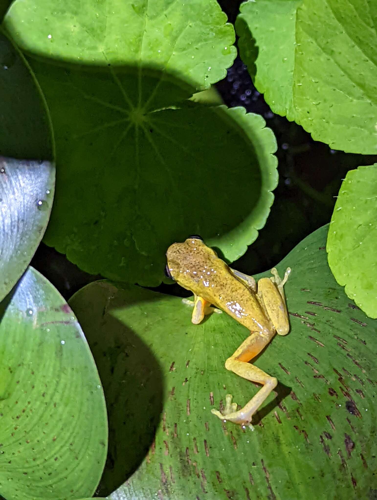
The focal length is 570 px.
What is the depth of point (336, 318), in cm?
12.0
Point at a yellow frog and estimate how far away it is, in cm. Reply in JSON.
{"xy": [236, 305], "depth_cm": 12.7}
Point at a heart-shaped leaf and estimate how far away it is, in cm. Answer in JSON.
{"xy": [151, 171], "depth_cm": 12.7}
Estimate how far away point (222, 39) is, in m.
0.117
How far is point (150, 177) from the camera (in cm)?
12.7
